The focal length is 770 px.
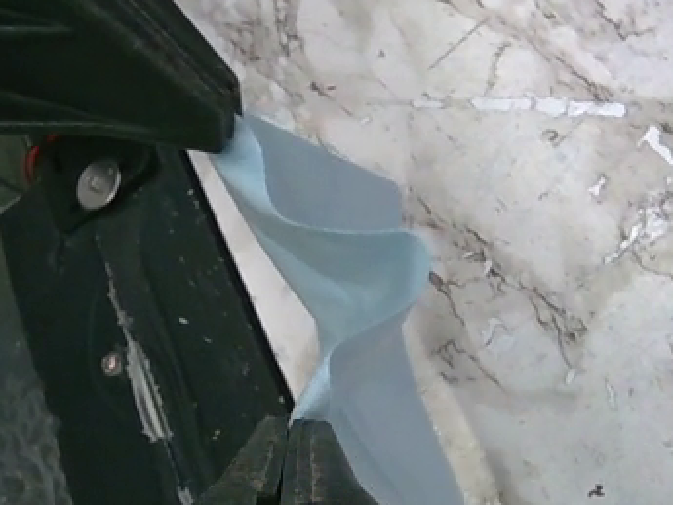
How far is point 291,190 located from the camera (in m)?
0.17

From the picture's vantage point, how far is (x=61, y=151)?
0.43m

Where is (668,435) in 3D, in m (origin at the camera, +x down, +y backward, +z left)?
(0.062, -0.255, -0.112)

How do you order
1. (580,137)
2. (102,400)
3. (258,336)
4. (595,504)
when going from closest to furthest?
(595,504), (580,137), (258,336), (102,400)

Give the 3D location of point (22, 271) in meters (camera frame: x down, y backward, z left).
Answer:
(0.011, -0.427, 0.175)

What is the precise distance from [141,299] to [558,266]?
0.20m

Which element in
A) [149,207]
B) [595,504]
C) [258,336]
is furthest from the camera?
[149,207]

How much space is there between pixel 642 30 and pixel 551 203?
7.7cm

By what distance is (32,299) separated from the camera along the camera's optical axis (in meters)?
0.42

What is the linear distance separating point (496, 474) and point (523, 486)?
1.1 cm

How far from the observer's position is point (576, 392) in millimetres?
273

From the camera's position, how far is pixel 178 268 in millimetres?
381

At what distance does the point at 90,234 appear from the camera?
411 millimetres

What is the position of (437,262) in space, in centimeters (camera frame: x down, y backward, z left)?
(0.4, -31.6, -4.1)

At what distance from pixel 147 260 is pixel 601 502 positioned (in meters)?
0.24

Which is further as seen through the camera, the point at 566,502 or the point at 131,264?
the point at 131,264

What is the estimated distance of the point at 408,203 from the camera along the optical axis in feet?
1.09

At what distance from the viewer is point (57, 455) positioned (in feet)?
1.22

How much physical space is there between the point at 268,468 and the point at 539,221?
0.710 ft

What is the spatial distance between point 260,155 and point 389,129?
0.617 ft

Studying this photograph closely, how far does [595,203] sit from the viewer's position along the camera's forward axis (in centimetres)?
29.4

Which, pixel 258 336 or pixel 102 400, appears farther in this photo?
pixel 102 400

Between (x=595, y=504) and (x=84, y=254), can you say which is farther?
(x=84, y=254)
